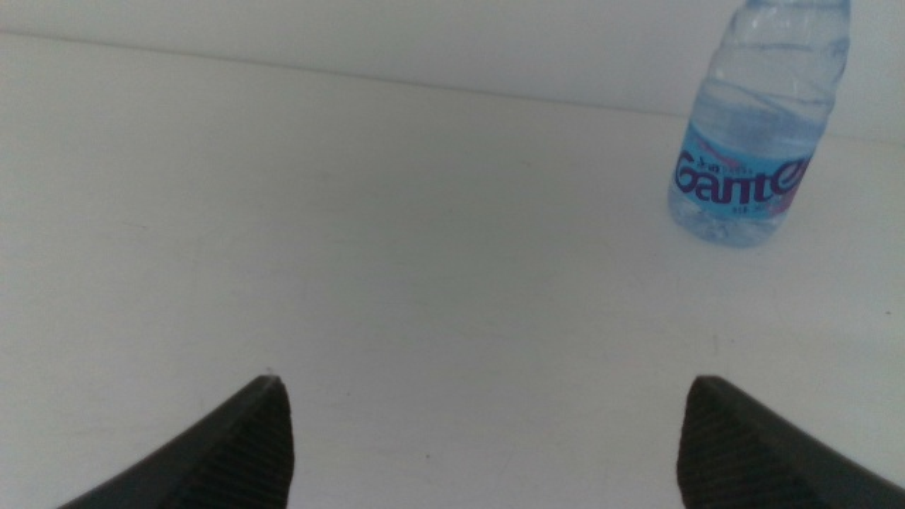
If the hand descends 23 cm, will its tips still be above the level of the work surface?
no

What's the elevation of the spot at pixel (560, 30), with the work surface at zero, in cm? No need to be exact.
6 cm

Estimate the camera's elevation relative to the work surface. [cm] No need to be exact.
22 cm

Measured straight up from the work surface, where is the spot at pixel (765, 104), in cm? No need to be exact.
9 cm

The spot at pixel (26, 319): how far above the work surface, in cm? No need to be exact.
0 cm

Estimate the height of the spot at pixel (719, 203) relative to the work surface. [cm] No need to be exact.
3 cm

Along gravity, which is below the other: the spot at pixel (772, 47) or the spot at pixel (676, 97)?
the spot at pixel (676, 97)

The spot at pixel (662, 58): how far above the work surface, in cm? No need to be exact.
5 cm

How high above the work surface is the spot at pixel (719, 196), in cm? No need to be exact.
4 cm

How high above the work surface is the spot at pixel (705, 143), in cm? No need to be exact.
6 cm

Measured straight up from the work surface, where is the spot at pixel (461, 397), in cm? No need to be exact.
0 cm

